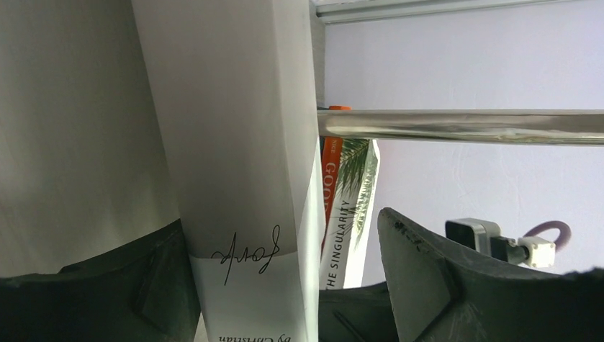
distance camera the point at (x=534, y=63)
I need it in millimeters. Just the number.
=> 520
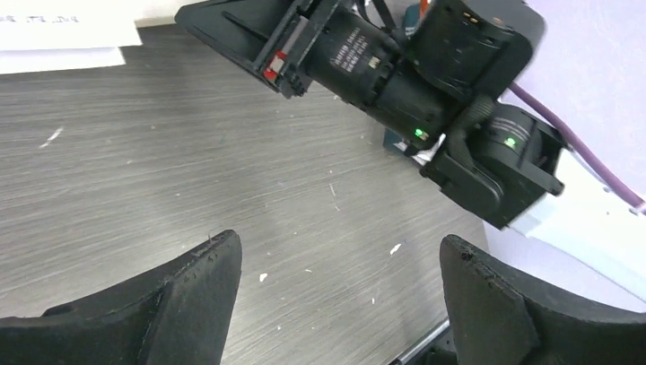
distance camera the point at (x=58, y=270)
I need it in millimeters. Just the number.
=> 330
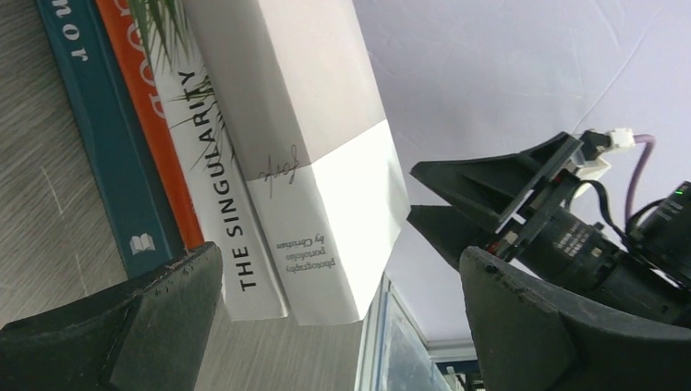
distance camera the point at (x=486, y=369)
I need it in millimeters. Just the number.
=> 117
